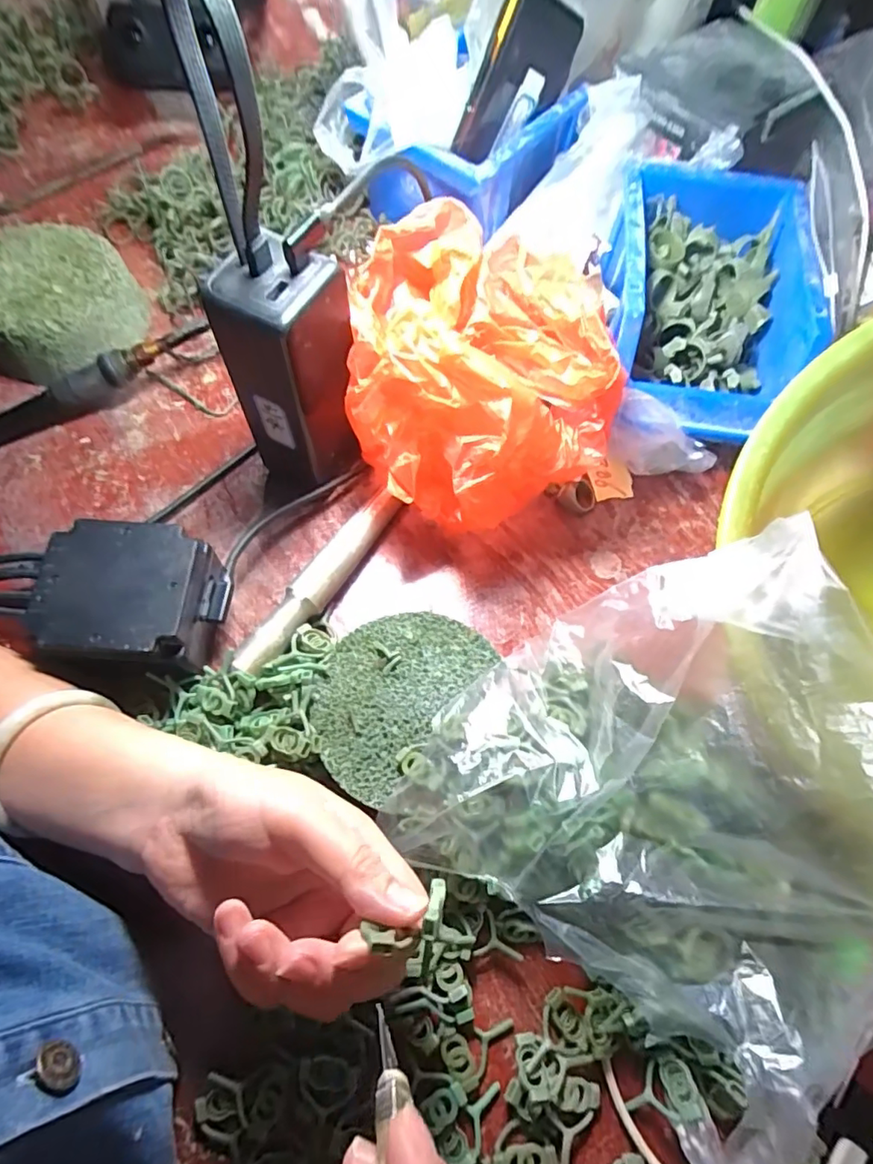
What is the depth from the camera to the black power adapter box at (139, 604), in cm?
30.1
